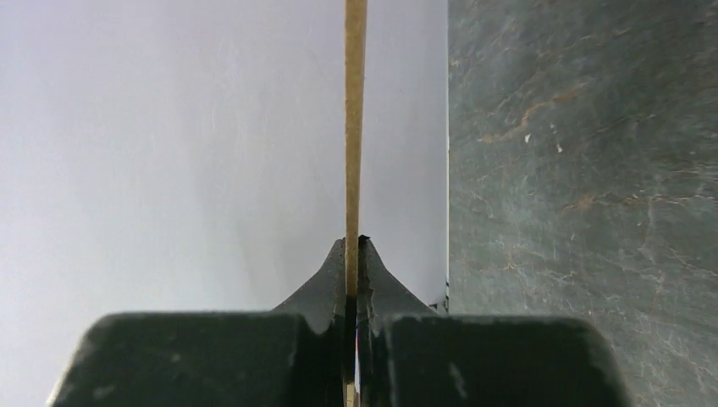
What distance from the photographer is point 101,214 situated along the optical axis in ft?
1.837

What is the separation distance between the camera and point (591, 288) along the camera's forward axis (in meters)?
0.336

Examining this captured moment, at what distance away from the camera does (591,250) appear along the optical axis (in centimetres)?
33.0

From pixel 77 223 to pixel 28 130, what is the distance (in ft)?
0.474

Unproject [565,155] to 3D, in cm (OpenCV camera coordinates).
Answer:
(19.7, -4.6, 34.4)

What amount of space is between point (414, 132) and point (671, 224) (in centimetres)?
42.6

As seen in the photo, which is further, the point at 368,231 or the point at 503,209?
the point at 368,231

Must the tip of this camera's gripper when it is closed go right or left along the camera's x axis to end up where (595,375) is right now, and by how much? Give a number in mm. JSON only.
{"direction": "right", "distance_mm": 21}

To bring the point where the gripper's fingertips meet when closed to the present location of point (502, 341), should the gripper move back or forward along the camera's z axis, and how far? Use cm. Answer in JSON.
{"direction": "back", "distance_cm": 11.7}

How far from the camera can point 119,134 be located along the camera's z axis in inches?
20.99

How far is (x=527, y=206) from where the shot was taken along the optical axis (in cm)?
40.8

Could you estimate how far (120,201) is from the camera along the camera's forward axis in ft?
1.842

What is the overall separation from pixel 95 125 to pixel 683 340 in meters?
0.699

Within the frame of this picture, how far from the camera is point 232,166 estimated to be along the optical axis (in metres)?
0.586

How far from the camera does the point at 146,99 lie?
528mm

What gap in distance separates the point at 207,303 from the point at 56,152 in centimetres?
32.8

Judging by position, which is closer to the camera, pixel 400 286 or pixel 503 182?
pixel 400 286

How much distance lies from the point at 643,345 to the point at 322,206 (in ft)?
1.541

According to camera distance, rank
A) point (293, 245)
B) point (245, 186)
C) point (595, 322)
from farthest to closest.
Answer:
point (293, 245) > point (245, 186) > point (595, 322)

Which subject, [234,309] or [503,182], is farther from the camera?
[234,309]

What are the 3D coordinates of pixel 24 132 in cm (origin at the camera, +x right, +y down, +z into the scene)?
(-46.1, -10.0, 50.3)

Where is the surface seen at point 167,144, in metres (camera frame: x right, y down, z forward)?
(-0.288, -0.091, 0.553)

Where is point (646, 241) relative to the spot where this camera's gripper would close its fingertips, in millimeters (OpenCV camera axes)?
(223, 11, 128)

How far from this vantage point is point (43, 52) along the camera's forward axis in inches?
18.96

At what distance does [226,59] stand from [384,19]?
0.251m

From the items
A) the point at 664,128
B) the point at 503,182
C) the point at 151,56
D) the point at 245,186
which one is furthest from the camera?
the point at 245,186

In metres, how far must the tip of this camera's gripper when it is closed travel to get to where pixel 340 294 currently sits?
0.061
